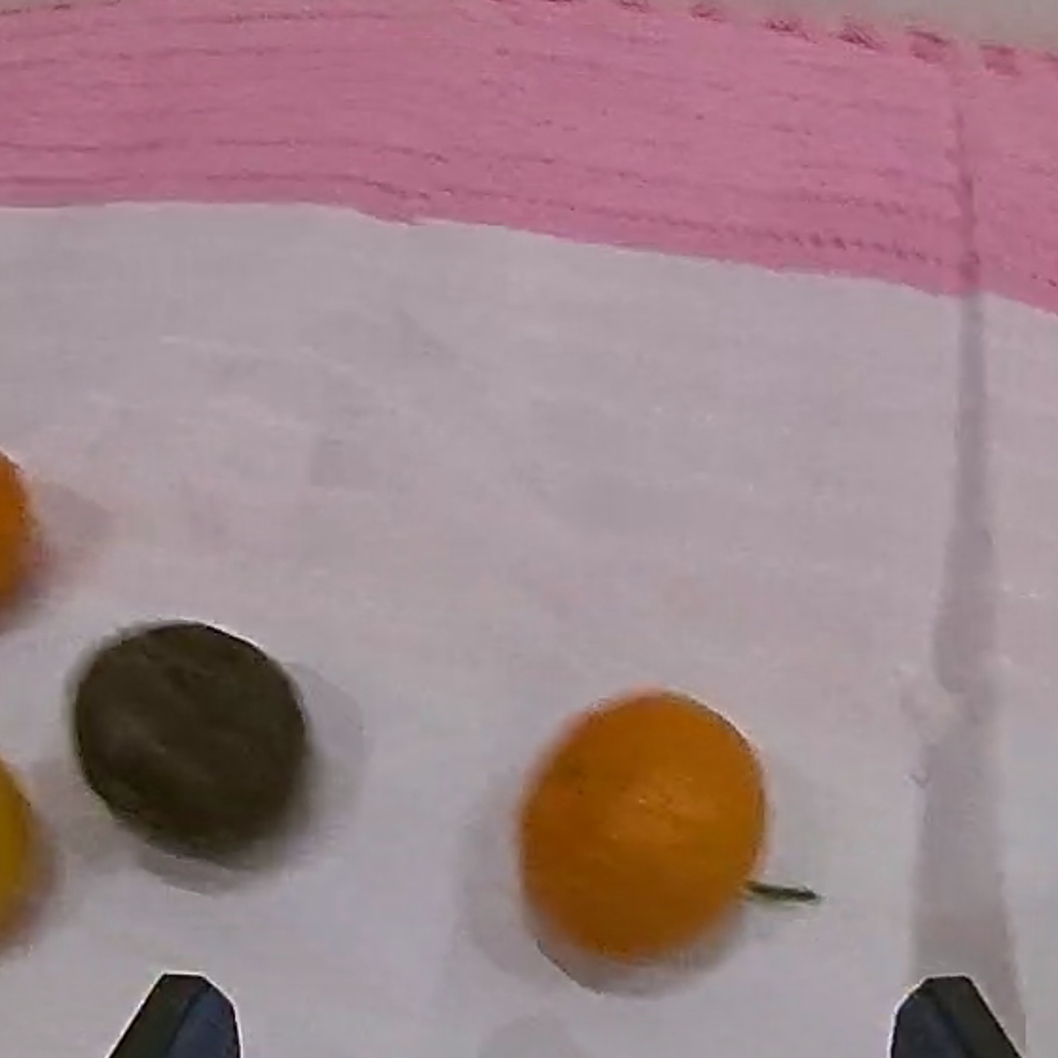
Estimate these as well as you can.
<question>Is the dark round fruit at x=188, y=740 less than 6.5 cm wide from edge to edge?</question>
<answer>yes</answer>
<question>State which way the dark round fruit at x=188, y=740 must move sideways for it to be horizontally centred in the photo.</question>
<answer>right</answer>
